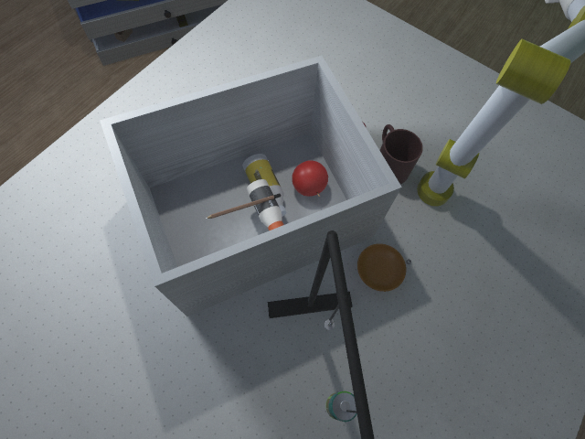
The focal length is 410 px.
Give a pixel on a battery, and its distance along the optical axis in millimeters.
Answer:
(341, 406), 481 millimeters

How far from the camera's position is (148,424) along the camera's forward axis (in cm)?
70.7

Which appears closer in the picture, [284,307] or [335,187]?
[284,307]

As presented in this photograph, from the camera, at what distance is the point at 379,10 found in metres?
1.130

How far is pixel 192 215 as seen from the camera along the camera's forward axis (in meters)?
0.861

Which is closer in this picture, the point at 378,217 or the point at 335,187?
the point at 378,217

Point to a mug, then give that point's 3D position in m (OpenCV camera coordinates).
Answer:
[401, 150], at (0.245, -0.155, 0.910)

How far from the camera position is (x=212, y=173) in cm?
90.2

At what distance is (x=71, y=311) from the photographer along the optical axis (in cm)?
78.0

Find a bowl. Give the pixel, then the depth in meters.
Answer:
(381, 267), 0.825 meters

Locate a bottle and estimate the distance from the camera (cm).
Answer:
(266, 208), 77.4 cm

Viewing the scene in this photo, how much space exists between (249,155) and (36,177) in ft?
1.446

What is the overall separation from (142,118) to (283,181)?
31.6cm

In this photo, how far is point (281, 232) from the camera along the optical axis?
617mm

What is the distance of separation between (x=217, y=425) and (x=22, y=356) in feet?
1.184

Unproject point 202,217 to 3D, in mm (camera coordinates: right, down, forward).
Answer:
(-184, -5, 860)

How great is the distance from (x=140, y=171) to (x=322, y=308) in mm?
441

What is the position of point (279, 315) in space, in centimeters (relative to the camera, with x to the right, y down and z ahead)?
(-2.4, 17.9, 77.4)

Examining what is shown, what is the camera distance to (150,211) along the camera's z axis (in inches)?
29.10

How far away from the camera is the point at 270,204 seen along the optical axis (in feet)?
2.549
